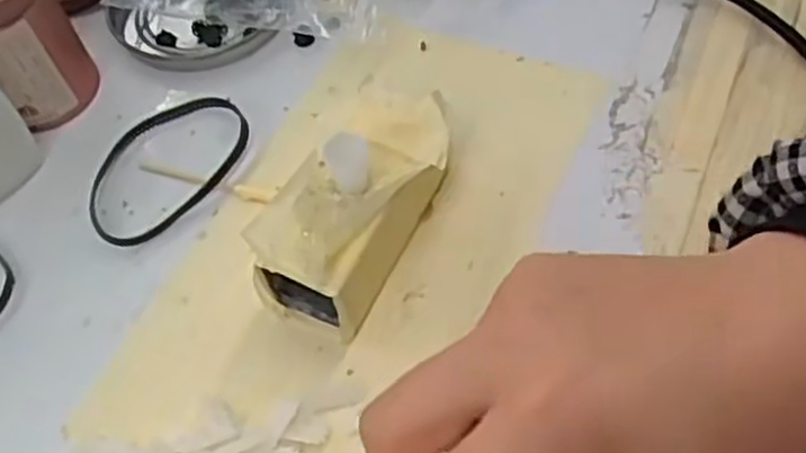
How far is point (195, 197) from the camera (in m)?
0.32
